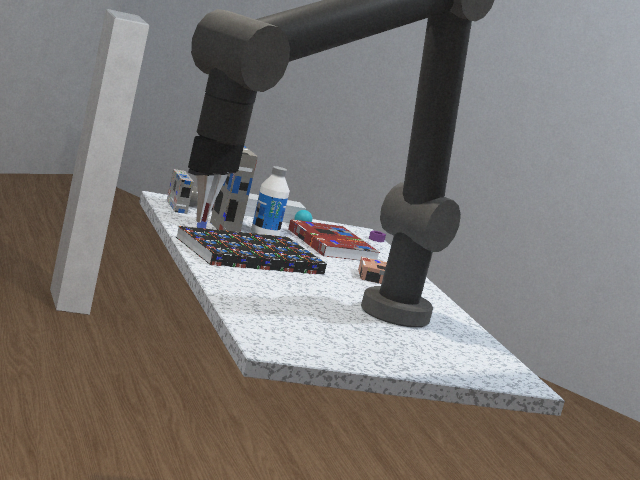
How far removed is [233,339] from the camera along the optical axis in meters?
2.198

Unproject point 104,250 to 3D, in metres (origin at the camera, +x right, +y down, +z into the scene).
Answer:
(-0.888, 0.043, 5.745)

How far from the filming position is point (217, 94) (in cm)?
201.7

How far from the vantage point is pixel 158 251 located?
19.453 feet

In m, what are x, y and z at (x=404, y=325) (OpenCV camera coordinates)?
(0.151, 0.153, 2.489)

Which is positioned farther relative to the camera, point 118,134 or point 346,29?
point 118,134

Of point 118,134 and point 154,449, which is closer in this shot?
point 154,449

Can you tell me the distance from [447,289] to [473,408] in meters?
0.911

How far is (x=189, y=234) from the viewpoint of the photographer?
267.4 cm

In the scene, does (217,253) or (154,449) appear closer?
(217,253)

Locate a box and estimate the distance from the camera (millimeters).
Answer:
(180, 191), 2918 millimeters

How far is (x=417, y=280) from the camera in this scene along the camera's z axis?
8.203ft

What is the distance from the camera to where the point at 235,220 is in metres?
2.838

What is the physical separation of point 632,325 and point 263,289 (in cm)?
298.1

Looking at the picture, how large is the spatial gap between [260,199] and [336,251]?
0.195m

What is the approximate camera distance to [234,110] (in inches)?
79.58

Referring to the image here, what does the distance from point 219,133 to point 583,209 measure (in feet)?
11.414

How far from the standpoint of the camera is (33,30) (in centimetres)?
649.9
